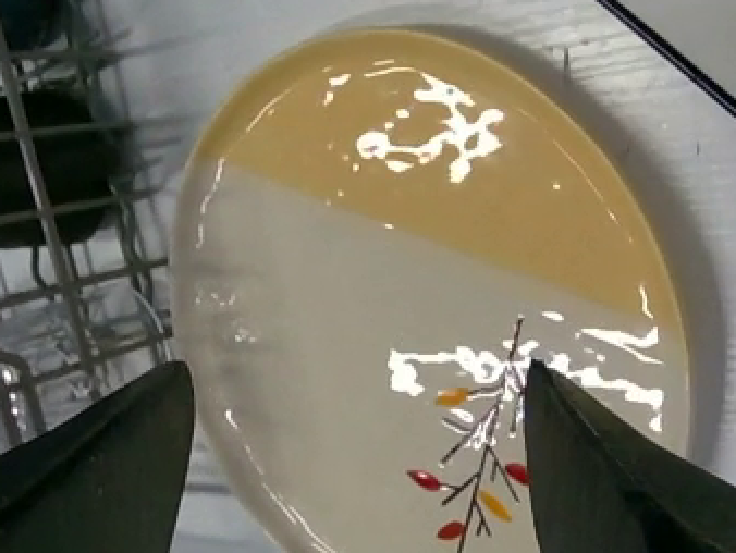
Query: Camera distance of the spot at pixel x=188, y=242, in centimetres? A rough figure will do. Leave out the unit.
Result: 34
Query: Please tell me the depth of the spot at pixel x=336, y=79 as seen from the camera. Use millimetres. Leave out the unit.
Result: 276
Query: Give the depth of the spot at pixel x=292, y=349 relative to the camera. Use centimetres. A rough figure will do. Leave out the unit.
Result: 32
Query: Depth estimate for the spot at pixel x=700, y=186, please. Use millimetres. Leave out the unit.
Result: 218
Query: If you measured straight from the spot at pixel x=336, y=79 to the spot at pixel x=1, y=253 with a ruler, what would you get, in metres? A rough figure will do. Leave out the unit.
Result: 0.25
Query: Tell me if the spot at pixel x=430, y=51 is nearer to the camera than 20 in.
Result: Yes.
